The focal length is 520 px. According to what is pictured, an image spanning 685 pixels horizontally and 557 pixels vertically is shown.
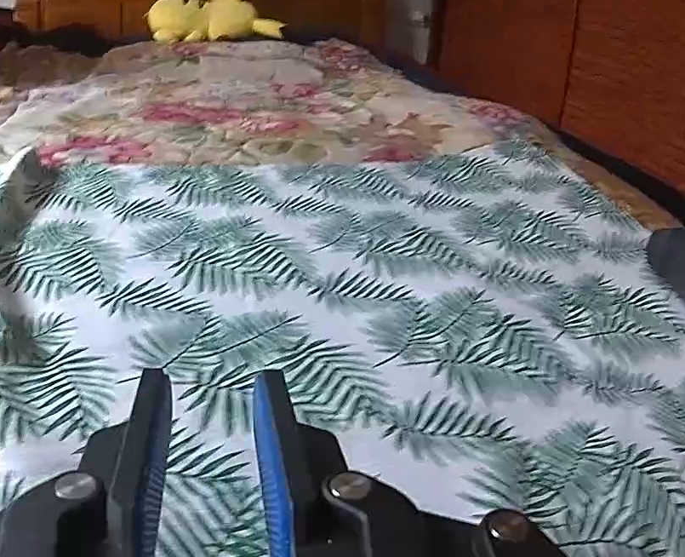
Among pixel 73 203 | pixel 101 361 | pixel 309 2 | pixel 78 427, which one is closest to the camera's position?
pixel 78 427

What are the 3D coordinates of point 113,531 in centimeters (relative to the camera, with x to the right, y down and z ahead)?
(-3.3, 4.0, 6.8)

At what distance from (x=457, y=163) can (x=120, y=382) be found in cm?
70.7

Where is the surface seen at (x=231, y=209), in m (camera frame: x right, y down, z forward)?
(-0.141, -0.088, 0.656)

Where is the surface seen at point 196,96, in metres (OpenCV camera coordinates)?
(-0.350, -0.455, 1.212)

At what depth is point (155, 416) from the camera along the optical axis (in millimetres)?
99

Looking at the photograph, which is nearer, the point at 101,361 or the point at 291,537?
the point at 291,537

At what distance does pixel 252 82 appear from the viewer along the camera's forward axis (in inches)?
55.98

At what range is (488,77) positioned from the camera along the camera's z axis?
5.014 feet

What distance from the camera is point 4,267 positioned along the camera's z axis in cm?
44.2

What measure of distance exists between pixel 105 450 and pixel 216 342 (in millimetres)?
352

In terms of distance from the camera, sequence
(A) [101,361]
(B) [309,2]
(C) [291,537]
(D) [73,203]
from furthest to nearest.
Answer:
1. (B) [309,2]
2. (D) [73,203]
3. (A) [101,361]
4. (C) [291,537]

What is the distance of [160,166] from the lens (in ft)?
2.434

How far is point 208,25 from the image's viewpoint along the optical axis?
1.584 metres

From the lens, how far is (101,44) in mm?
1492

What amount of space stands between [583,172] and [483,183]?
20.3cm

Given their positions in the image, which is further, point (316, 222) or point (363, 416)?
point (316, 222)

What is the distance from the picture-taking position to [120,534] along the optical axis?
0.223 feet

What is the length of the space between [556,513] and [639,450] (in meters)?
0.112

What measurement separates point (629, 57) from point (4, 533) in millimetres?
1277

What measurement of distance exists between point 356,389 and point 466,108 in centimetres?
87.2

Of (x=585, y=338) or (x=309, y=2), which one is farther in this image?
(x=309, y=2)

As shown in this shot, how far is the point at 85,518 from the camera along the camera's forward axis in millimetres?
67
